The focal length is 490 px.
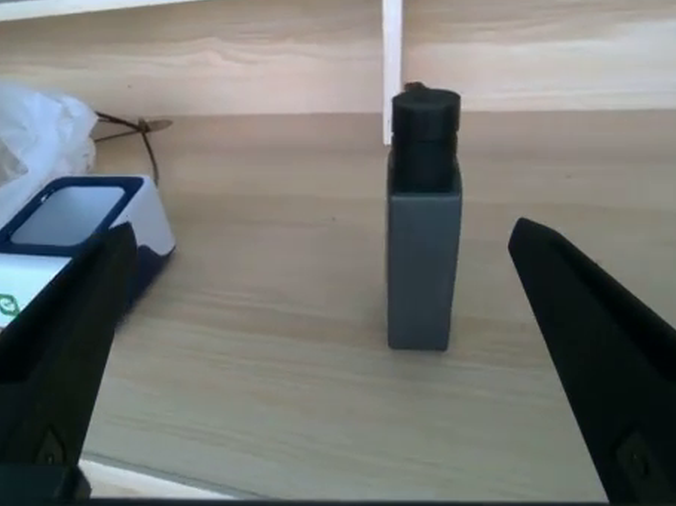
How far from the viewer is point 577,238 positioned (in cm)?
37.3

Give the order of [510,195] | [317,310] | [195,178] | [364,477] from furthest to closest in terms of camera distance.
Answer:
[195,178], [510,195], [317,310], [364,477]

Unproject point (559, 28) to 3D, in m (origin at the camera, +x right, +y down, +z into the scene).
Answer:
(0.224, -0.229, 0.529)

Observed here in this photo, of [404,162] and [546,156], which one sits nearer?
[404,162]

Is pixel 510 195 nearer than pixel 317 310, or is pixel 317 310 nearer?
pixel 317 310

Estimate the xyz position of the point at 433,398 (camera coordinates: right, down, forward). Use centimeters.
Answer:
(5.0, 7.8, 26.7)

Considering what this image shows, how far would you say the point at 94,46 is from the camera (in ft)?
2.227

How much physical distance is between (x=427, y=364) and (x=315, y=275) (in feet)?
0.367

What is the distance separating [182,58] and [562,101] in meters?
0.477

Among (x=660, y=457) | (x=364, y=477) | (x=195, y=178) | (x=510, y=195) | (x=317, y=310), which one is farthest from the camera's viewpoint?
(x=195, y=178)

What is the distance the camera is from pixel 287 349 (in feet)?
0.996

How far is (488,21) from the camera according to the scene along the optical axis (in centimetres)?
54.0

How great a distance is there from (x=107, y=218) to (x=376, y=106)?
1.286 feet

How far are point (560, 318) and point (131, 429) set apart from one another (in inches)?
9.51

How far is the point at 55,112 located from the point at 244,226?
0.317m

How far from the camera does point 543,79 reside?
1.838 ft

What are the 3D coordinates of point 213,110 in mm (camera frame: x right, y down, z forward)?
(-179, -202, 688)

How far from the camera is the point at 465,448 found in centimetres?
24.3

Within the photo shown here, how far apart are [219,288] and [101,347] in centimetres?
26.9

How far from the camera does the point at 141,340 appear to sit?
322mm

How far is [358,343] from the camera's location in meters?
0.304

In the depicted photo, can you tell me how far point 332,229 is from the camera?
0.412 metres

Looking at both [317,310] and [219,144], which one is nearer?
[317,310]
